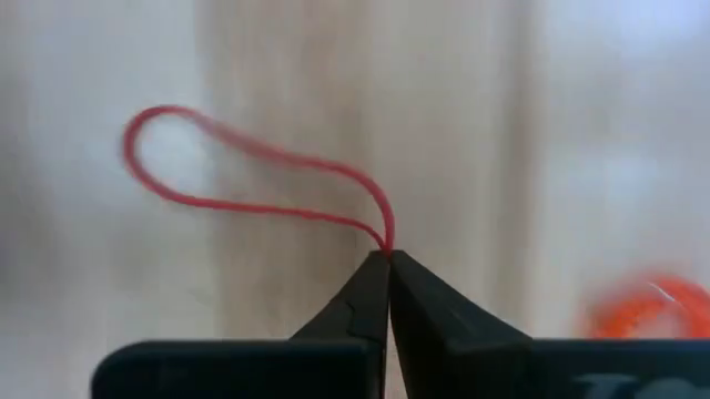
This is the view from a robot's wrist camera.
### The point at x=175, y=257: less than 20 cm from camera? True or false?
True

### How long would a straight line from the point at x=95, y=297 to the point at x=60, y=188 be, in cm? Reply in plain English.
From the point at x=95, y=297 to the point at x=60, y=188 it is 3.2 cm.

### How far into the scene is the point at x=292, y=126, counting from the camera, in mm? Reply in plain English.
Seen from the camera, the point at x=292, y=126 lies at a depth of 105 mm.

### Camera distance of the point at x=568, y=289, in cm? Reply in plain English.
From where the picture was taken, the point at x=568, y=289 is about 13.0 cm away.

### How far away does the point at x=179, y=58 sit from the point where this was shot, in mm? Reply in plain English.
From where the picture was taken, the point at x=179, y=58 is about 97 mm away.

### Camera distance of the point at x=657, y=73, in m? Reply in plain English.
The point at x=657, y=73 lies at roughly 0.123 m from the camera.

